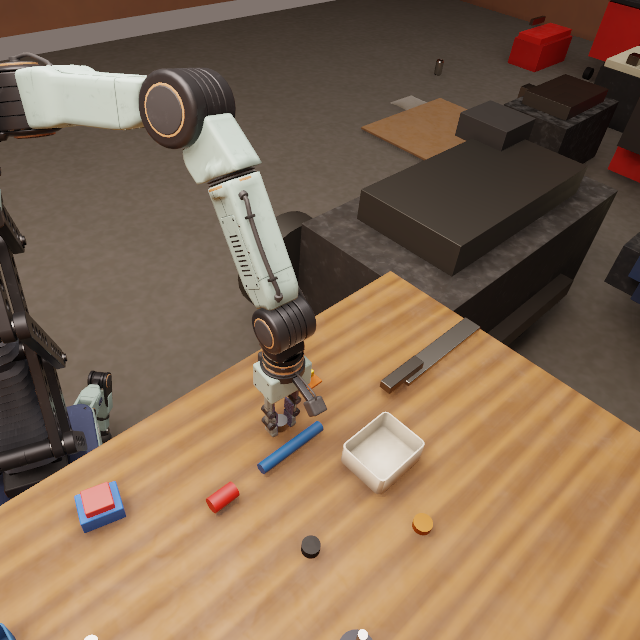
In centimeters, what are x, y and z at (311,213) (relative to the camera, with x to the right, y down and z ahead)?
(-4.6, -57.9, 303.7)

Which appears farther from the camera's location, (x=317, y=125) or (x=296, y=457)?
(x=317, y=125)

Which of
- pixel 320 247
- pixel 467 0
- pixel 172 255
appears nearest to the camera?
pixel 320 247

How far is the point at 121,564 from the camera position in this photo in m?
0.779

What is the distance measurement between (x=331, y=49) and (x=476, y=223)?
3.867m

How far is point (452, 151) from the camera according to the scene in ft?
7.118

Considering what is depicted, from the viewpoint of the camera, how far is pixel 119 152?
3366mm

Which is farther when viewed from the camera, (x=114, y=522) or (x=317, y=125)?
(x=317, y=125)

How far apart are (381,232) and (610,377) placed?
46.74 inches

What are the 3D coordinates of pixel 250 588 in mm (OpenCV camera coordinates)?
(-96, 369, 768)

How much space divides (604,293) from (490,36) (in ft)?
13.288

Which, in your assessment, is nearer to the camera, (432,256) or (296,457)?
(296,457)

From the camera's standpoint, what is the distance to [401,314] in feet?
3.944

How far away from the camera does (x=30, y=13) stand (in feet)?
15.308

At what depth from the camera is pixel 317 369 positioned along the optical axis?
1.069 m

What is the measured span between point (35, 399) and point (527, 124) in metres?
2.014

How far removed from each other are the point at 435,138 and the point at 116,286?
238.4 centimetres

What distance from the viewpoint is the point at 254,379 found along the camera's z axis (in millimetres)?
868

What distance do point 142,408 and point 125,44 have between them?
390.8 cm

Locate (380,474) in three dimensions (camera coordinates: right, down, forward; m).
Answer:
(0.099, 0.252, 0.910)

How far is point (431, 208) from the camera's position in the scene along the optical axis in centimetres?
185.1

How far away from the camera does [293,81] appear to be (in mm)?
4396

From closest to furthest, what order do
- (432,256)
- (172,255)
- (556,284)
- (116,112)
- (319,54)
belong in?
(116,112) → (432,256) → (556,284) → (172,255) → (319,54)
